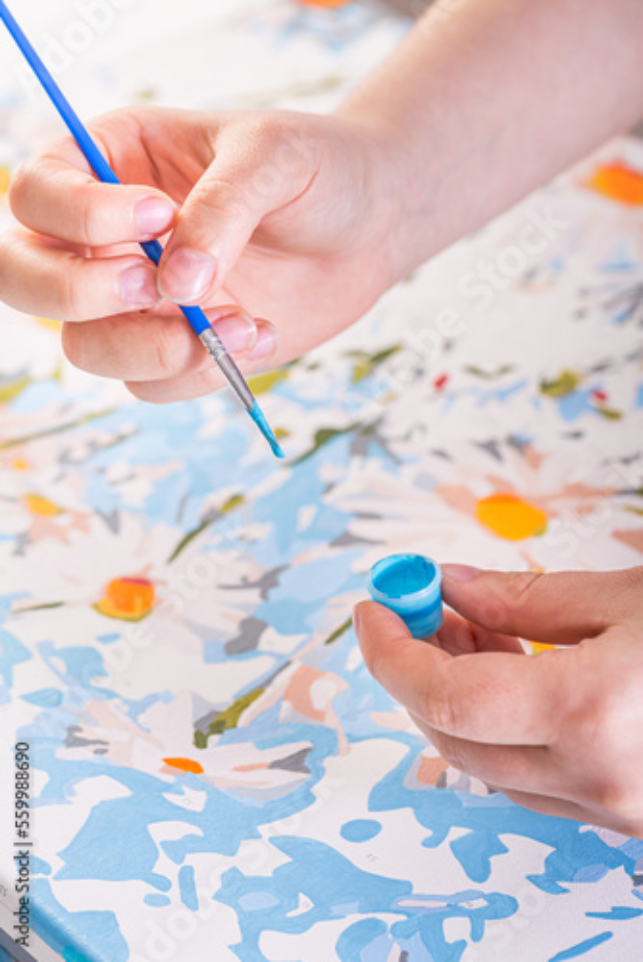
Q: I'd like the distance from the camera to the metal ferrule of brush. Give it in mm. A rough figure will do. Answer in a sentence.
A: The metal ferrule of brush appears at a camera distance of 488 mm.
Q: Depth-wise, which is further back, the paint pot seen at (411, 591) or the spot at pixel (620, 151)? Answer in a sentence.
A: Checking the paint pot seen at (411, 591) against the spot at pixel (620, 151), the farther from the camera turns out to be the spot at pixel (620, 151).
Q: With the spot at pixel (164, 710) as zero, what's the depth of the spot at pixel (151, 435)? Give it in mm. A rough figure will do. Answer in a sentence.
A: The difference in camera distance, the spot at pixel (151, 435) minus the spot at pixel (164, 710), is 95 mm.
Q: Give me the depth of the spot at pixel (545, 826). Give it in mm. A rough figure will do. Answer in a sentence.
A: The spot at pixel (545, 826) sits 464 mm from the camera.
